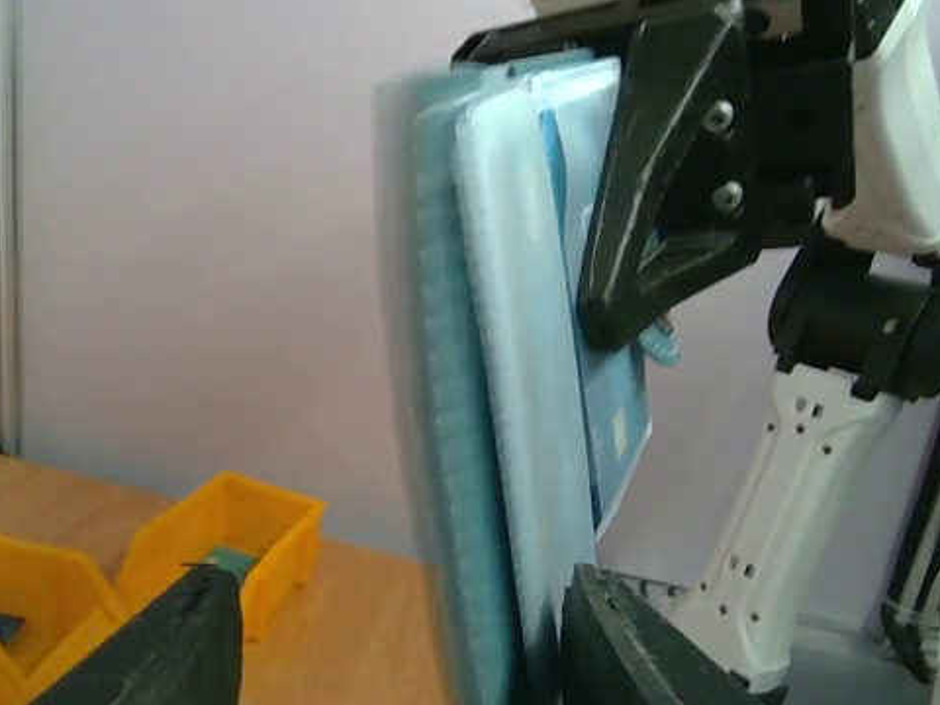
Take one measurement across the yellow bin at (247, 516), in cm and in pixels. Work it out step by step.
True size ~ 17.0 cm
Edge pixels: (138, 531), (311, 572)
Size in pixels = sqrt((311 - 138)**2 + (572 - 531)**2) = 178 px
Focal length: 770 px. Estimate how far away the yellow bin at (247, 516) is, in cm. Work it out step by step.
Distance from the camera = focal length * true size / size in pixels = 770 * 17.0 / 178 = 73.5 cm
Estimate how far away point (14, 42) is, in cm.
80.8
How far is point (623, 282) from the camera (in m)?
0.145
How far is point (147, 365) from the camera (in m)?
0.878
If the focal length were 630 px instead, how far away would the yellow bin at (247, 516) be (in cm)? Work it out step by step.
Distance from the camera = focal length * true size / size in pixels = 630 * 17.0 / 178 = 60.2 cm
